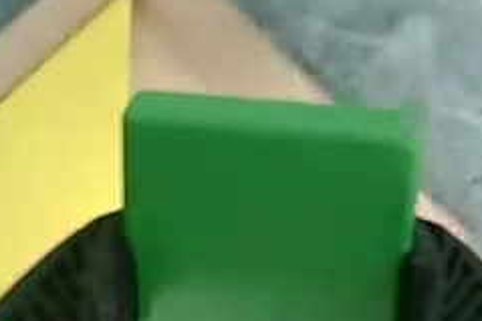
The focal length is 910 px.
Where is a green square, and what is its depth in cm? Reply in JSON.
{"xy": [267, 206], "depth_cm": 11.4}
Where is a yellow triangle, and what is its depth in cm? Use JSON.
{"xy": [35, 170], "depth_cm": 17.7}
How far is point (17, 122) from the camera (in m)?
0.18
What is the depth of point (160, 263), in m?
0.12
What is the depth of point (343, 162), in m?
0.11
